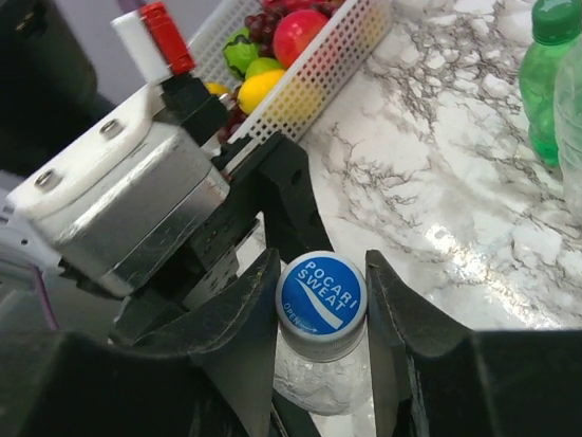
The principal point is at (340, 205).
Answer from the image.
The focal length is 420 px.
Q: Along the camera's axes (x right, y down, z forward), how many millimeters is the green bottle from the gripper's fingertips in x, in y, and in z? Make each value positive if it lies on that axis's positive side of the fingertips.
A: (142, -142, 109)
